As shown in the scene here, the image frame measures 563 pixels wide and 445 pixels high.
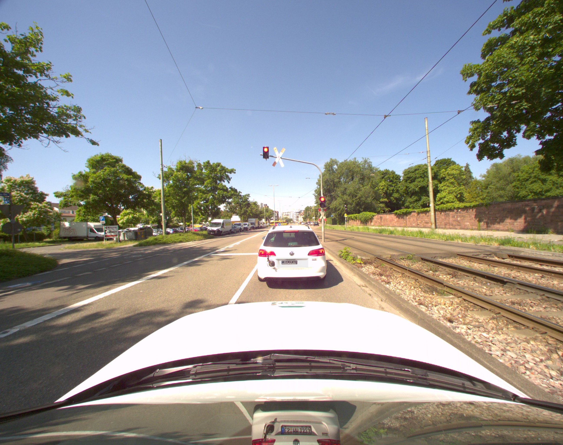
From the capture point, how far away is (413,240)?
1286 centimetres

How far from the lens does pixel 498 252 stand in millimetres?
7711

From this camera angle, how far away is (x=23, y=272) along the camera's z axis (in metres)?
7.95

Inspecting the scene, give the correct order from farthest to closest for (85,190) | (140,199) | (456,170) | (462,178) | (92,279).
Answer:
(462,178)
(456,170)
(140,199)
(85,190)
(92,279)

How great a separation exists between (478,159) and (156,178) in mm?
29732

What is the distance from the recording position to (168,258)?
10094 mm

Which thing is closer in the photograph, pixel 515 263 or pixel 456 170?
pixel 515 263

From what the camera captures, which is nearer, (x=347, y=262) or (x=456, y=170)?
(x=347, y=262)

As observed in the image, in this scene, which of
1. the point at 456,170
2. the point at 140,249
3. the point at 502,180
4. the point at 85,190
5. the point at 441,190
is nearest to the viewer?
the point at 140,249

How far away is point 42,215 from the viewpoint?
28424 mm

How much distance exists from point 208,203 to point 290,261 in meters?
31.6

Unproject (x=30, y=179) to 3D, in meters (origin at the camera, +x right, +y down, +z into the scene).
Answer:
(-36.51, -5.85, 30.22)

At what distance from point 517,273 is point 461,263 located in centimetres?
130

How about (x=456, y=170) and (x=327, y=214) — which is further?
(x=456, y=170)

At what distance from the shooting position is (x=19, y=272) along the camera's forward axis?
7830 mm

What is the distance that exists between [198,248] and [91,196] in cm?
1546

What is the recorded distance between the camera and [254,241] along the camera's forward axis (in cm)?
1810

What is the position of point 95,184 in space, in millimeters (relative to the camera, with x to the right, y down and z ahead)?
(-18592, -3516, 20657)

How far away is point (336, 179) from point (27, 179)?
2196 inches

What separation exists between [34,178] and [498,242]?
51.6m

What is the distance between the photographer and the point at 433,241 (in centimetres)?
1183

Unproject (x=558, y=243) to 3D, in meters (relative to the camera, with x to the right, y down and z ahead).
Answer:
(9.76, 0.80, 7.53)

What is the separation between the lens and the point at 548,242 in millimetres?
9043
